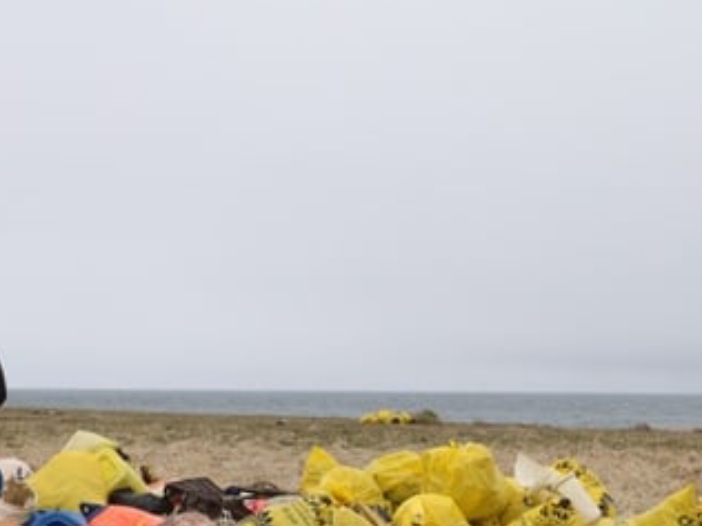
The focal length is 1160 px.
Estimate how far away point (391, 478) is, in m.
6.133
